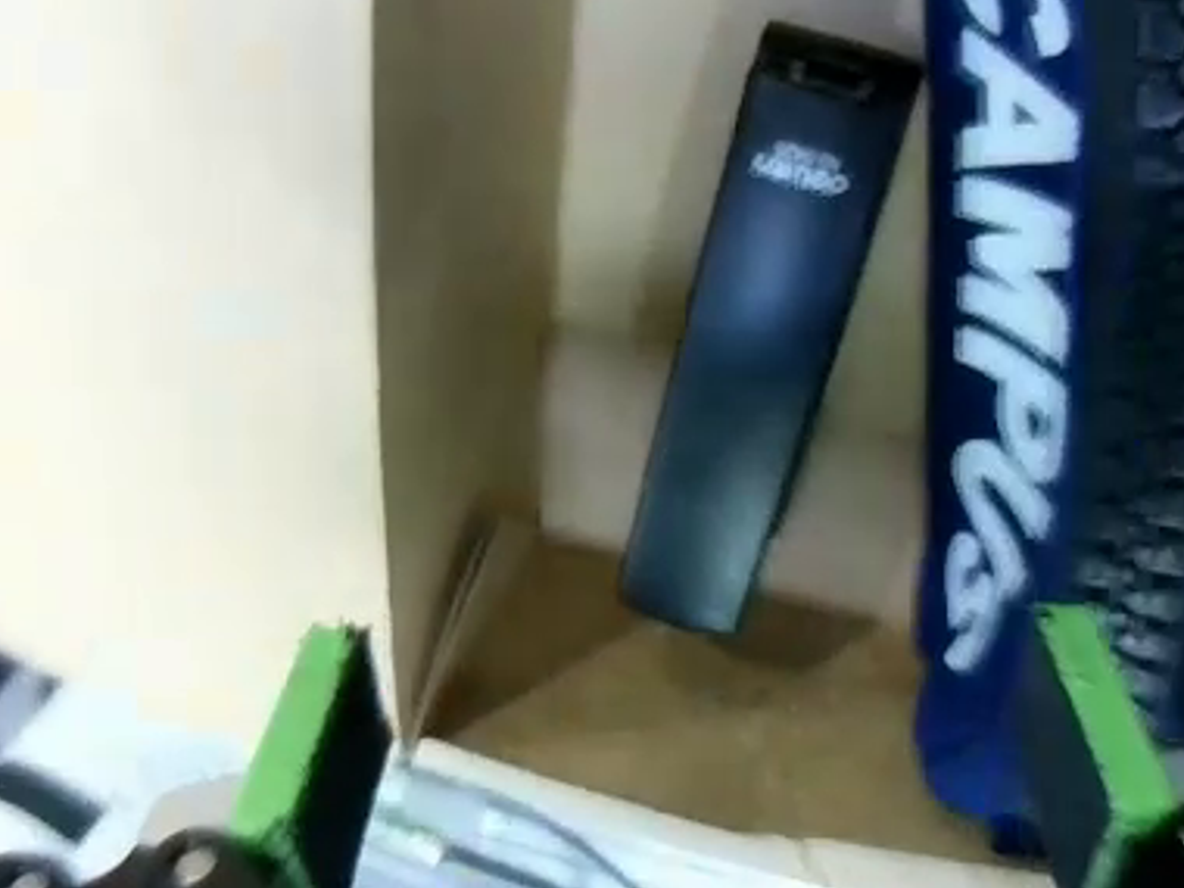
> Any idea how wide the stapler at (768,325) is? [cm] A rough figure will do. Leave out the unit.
3
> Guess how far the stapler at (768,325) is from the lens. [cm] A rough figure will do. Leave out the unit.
21
